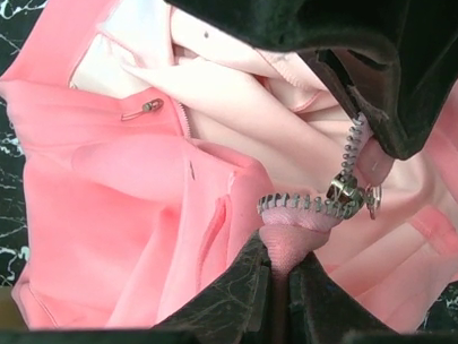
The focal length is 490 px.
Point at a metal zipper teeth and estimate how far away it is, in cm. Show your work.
Position in the image: (287, 200)
Opposite edges: (258, 203), (359, 208)
Apparent span = sqrt((359 - 258)^2 + (208 - 203)^2) = 101 px
Actual span: about 2.6 cm
Distance = focal length * actual span / apparent span = 490 * 2.6 / 101 = 12.6 cm
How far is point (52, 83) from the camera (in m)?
0.519
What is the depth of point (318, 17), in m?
0.065
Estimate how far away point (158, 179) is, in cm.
38.3
